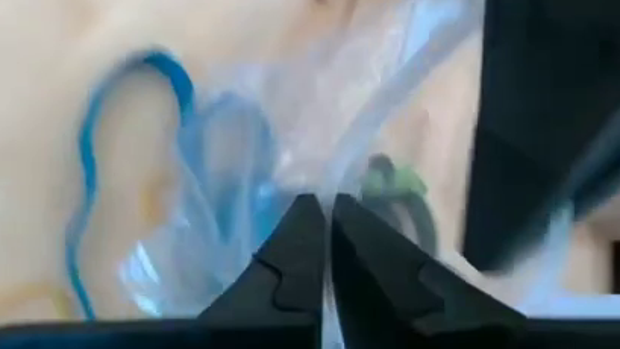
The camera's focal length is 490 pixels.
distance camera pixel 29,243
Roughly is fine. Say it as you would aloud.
Twenty centimetres

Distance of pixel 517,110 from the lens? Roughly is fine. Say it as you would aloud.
Thirteen centimetres

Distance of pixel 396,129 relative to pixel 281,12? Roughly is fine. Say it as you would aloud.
Twelve centimetres

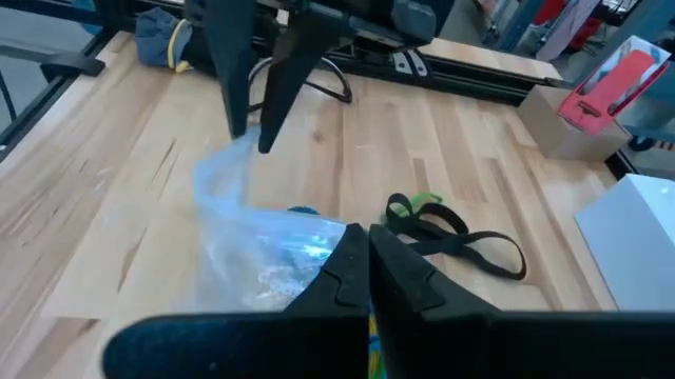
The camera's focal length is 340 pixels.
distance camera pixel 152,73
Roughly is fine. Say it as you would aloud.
Forty-two centimetres

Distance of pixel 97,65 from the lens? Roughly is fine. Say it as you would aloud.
Forty centimetres

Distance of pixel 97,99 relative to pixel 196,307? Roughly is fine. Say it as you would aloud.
Twenty-seven centimetres

